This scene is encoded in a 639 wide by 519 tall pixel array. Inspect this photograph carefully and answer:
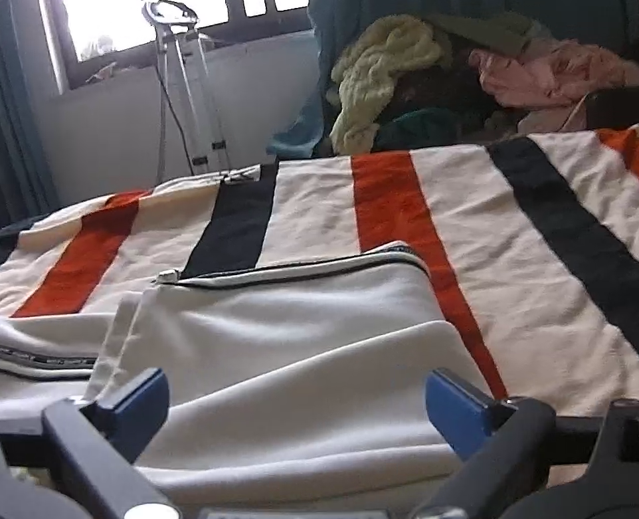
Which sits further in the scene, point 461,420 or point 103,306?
point 103,306

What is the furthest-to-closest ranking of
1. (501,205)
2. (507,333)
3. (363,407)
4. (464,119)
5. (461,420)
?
(464,119) → (501,205) → (507,333) → (363,407) → (461,420)

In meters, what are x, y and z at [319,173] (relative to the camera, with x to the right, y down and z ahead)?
(0.000, -0.130, 0.742)

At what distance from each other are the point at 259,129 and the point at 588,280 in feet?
5.076

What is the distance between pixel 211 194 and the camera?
74.3cm

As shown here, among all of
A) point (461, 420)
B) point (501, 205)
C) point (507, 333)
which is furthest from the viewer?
point (501, 205)

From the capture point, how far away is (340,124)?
1.405 metres

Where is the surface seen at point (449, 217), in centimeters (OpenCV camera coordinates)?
(15.5, -5.0, 57.9)

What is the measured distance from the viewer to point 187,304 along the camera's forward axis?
15.03 inches

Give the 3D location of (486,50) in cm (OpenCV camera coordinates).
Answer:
(53.6, -66.4, 141.9)

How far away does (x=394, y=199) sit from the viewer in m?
0.640

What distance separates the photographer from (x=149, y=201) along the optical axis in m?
0.718

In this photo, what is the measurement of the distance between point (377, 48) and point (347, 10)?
0.749 feet

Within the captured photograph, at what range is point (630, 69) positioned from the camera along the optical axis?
4.096ft

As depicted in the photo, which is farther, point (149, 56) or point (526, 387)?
point (149, 56)

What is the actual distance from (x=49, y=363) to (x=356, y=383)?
285mm

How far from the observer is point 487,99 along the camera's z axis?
1.339 metres

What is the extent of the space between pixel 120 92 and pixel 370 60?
0.987 meters

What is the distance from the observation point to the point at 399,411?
0.271m

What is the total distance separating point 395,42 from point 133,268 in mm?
1220

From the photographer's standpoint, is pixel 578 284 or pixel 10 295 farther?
pixel 10 295

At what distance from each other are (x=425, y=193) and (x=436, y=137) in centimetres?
74.5

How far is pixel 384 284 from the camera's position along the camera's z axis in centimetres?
36.3
